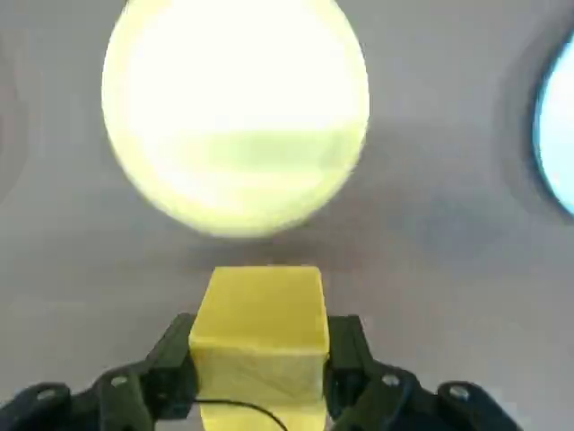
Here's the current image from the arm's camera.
Input: How far back from the lens is the spot at pixel [432, 189]?
Output: about 28.6 cm
Input: How far back from the lens is the spot at pixel [359, 276]?
Output: about 30.4 cm
Input: How far back from the lens is the spot at pixel [541, 108]?
Output: about 26.0 cm
Input: How far back from the lens is the spot at pixel [450, 378]?
Output: about 34.1 cm
Input: How far back from the lens is the spot at pixel [451, 208]?
Output: about 29.1 cm
Input: How far back from the lens is the spot at pixel [28, 239]?
Output: about 28.0 cm
